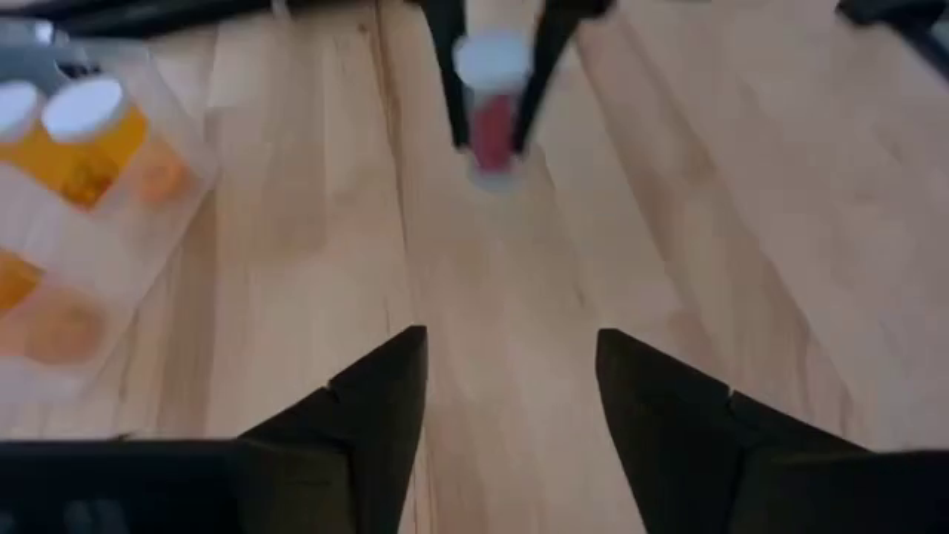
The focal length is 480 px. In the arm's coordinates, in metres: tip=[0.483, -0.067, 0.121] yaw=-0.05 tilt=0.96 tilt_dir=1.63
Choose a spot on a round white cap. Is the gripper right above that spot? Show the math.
Round white cap: at (24, 117)
Where the gripper would land: (543, 469)
Error right in the image ≈ -0.272 m
Error up in the image ≈ 0.177 m
Image right, in the arm's axes = (cos(yaw), sin(yaw)) = (cos(-0.05), sin(-0.05)) = (0.999, -0.050)
Image up, in the arm's axes = (-sin(yaw), cos(yaw)) = (0.050, 0.999)
Move = error right * image right + error up * image up = -0.272 * (0.999, -0.050) + 0.177 * (0.050, 0.999) = (-0.263, 0.190) m
Target = tip + move = (0.483, -0.067) + (-0.263, 0.190) = (0.220, 0.123) m
Distance to move = sqrt((-0.263)^2 + 0.190^2) = 0.324 m
Lined up (within 0.02 m)? 0.324 >= 0.02, so no
